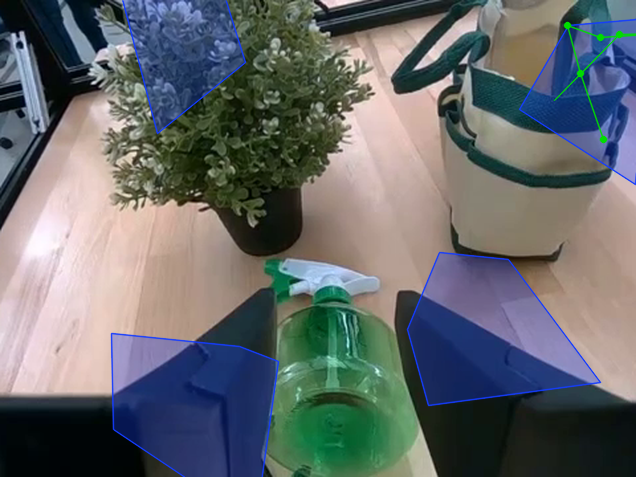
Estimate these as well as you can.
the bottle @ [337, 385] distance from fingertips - 11 cm
